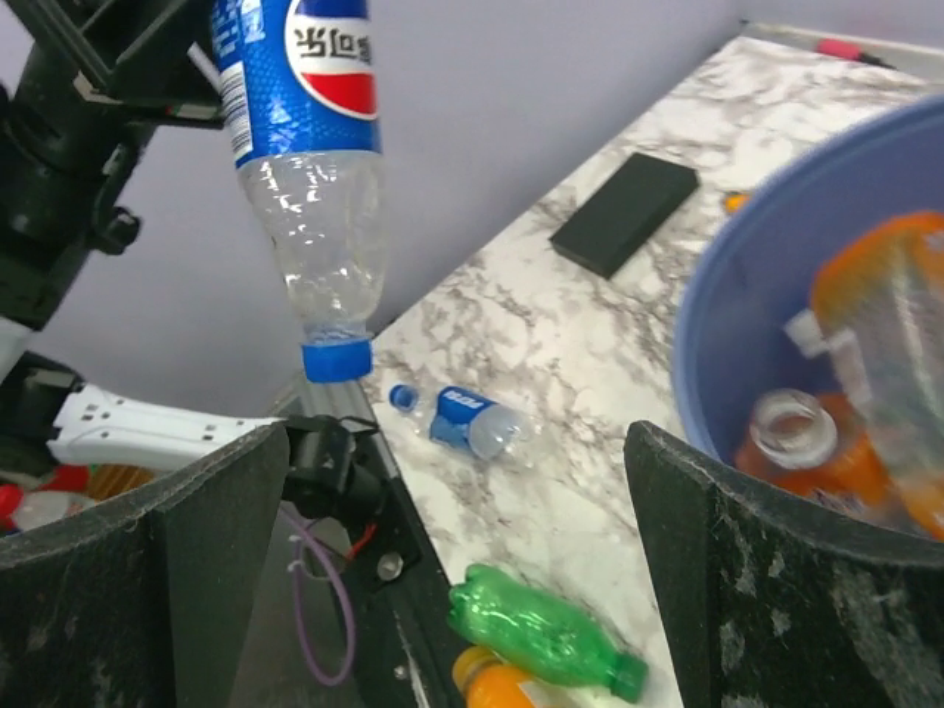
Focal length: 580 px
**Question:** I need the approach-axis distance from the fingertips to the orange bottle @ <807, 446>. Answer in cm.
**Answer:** Looks like 4.5 cm.

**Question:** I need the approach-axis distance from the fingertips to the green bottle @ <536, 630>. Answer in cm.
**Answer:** Looks like 4.5 cm.

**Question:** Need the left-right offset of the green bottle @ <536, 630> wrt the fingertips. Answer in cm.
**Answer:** 5.2 cm to the right to line up with the green bottle @ <536, 630>.

